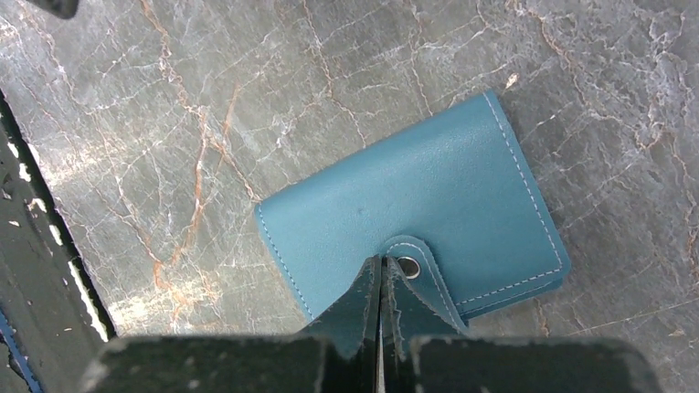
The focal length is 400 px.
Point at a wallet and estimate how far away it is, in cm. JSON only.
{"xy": [428, 200], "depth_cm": 14.4}
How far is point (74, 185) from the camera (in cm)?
19.4
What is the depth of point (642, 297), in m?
0.155
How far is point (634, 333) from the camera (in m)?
0.159
